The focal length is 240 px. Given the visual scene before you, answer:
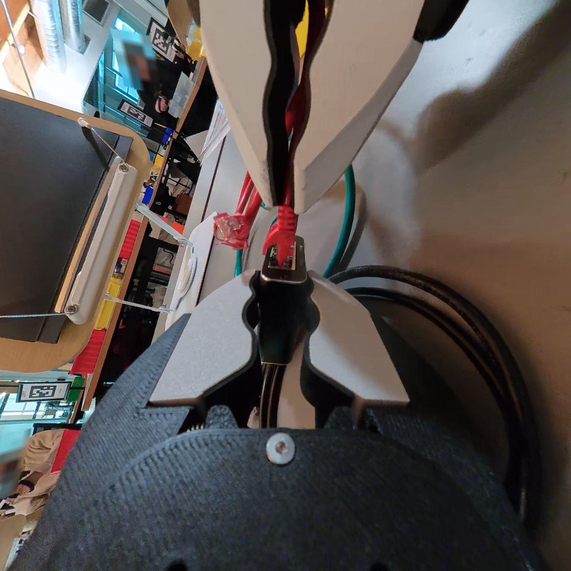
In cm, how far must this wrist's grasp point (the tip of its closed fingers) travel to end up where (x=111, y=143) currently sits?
35.4

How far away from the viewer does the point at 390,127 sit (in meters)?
0.158

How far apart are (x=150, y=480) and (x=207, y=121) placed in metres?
2.754

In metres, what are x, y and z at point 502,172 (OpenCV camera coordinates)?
(0.092, -0.048, 0.101)

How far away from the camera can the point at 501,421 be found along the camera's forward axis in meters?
0.082

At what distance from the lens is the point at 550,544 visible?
0.068m

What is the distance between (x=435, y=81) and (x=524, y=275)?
12.7cm

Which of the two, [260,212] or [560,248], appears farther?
[260,212]

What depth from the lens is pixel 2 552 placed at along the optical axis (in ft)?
3.796

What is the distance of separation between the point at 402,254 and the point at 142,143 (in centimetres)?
39.7

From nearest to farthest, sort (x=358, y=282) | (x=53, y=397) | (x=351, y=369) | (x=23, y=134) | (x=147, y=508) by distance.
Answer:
(x=147, y=508), (x=351, y=369), (x=358, y=282), (x=23, y=134), (x=53, y=397)

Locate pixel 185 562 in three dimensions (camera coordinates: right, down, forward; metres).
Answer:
(-0.015, 0.043, 0.037)

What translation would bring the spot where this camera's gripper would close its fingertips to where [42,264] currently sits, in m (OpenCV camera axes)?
(-0.285, -0.016, 0.138)

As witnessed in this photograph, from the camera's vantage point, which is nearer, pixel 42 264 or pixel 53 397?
pixel 42 264

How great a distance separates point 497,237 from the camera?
97 millimetres

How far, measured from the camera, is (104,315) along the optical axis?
57.55 inches

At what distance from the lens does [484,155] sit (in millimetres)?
108

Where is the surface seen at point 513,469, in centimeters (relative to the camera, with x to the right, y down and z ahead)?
(7.0, 5.7, 7.4)

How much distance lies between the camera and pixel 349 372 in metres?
0.070

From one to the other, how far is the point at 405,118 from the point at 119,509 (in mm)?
208

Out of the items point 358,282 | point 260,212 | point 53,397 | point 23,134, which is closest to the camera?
point 358,282

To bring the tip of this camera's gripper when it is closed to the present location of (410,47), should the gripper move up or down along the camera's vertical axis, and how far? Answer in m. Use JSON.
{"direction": "up", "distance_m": 0.049}

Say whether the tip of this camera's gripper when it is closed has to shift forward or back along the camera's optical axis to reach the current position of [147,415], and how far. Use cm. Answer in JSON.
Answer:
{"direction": "back", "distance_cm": 8.4}

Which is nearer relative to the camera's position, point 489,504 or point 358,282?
point 489,504

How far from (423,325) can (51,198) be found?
1.380 ft

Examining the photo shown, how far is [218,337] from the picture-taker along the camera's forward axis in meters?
0.082

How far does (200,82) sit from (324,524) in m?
2.453
